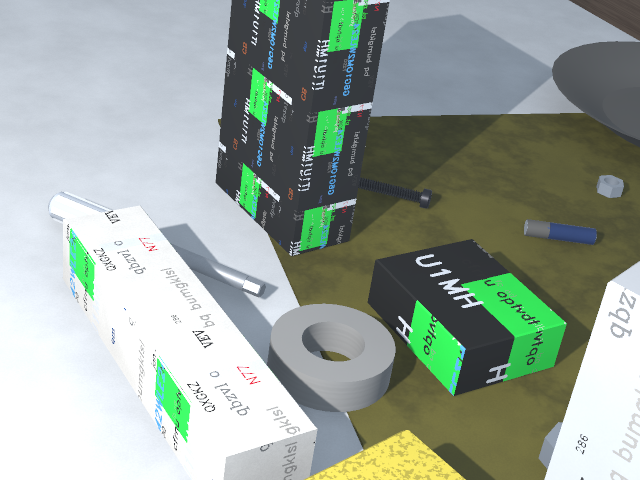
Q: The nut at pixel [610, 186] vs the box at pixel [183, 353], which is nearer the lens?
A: The box
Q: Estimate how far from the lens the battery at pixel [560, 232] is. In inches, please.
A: 27.8 in
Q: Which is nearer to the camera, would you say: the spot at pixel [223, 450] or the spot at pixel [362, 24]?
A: The spot at pixel [223, 450]
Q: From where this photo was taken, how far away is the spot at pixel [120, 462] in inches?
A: 19.9 in
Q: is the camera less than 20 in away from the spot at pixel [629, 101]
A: No
